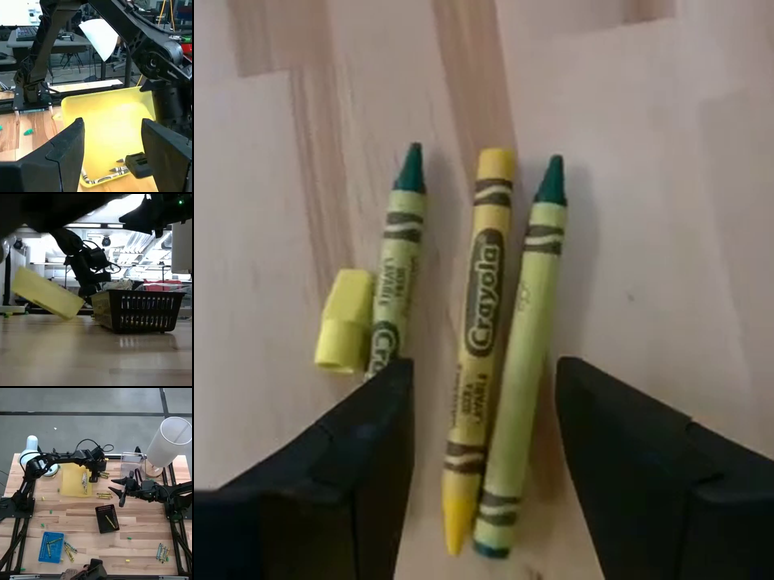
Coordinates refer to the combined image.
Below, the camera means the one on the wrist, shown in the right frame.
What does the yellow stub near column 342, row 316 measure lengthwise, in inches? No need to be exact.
1 in.
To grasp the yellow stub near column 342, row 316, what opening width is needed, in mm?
11 mm.
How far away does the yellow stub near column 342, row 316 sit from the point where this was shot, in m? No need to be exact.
0.12 m.
